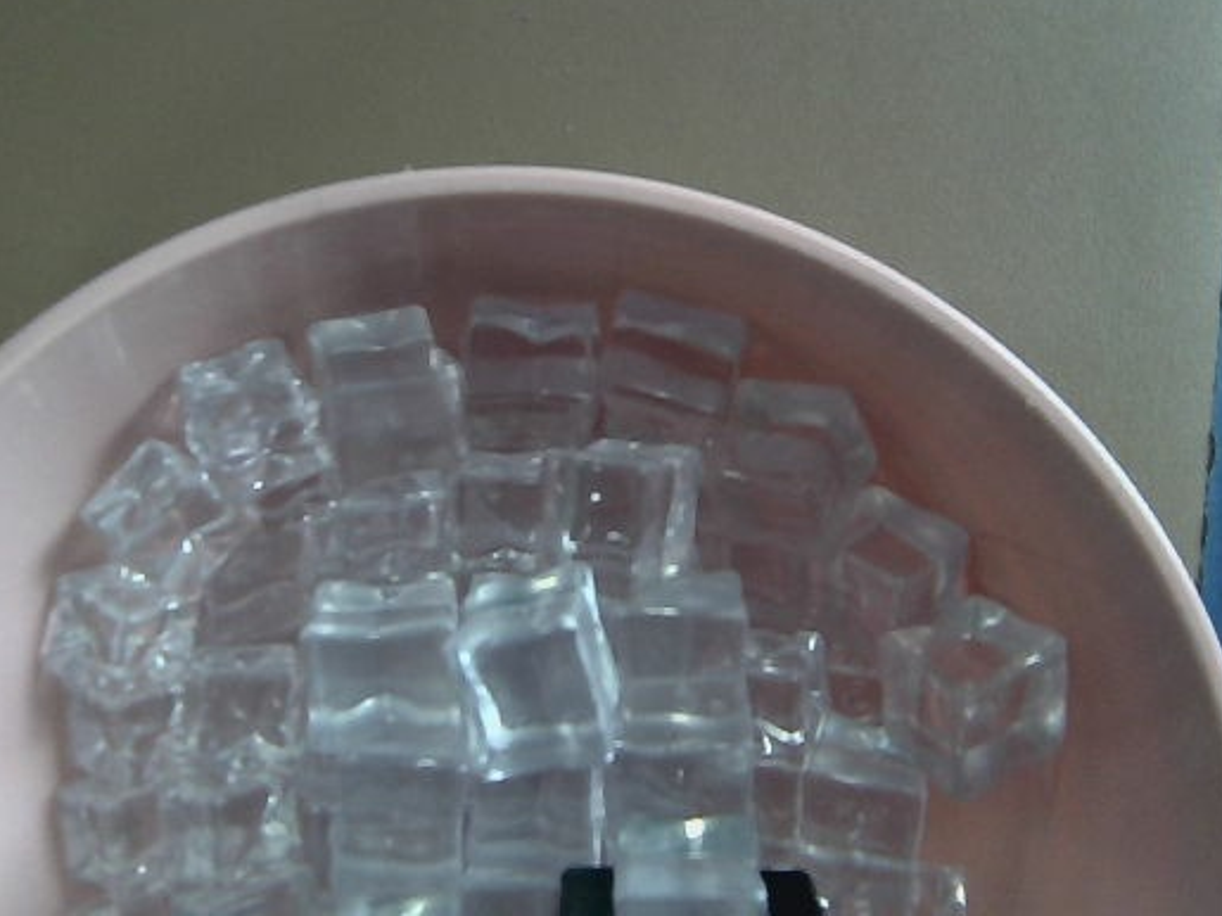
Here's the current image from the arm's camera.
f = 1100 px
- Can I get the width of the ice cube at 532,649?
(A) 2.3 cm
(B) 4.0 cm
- A
